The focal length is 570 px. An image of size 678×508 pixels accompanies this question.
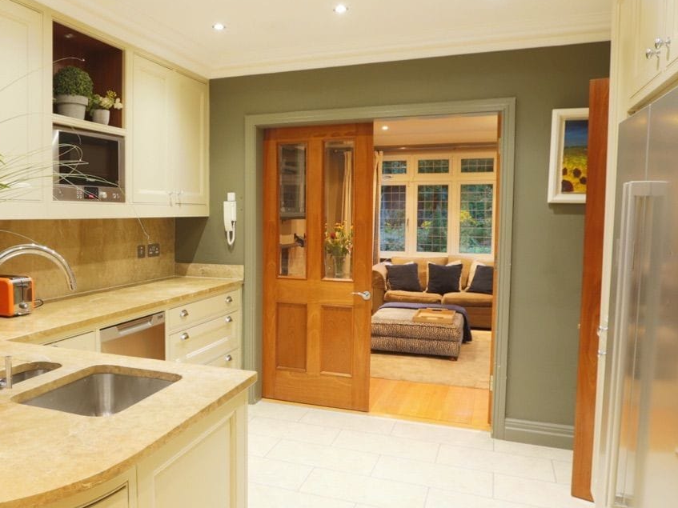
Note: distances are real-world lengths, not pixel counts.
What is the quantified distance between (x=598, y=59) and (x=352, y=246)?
6.17ft

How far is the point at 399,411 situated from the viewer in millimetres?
4398

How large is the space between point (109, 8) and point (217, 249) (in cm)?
192

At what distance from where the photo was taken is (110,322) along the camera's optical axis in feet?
9.07

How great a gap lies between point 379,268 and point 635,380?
563 cm

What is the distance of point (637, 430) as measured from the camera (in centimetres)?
187

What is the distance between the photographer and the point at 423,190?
9.03m

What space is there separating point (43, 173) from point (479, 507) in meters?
2.76

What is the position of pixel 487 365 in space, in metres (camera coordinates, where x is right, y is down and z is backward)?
(1.37, 1.07, -5.82)

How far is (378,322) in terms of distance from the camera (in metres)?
6.01

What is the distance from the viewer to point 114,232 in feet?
12.2

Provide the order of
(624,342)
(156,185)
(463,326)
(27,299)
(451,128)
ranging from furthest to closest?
(451,128) > (463,326) > (156,185) > (27,299) > (624,342)

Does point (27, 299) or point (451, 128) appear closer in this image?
point (27, 299)

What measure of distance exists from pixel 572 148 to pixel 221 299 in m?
2.41

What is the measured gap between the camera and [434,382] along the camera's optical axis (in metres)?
5.20

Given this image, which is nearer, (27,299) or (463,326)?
(27,299)

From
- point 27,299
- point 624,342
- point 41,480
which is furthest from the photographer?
point 27,299

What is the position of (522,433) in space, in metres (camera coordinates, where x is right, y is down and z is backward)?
(1.13, 1.14, -3.89)

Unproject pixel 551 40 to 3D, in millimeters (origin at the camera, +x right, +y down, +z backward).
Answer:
(1243, -1283, -3716)

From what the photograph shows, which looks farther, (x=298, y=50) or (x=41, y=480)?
(x=298, y=50)

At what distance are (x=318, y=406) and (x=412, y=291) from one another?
374 centimetres

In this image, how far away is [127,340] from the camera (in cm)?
292

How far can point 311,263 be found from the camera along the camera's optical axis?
4.34m
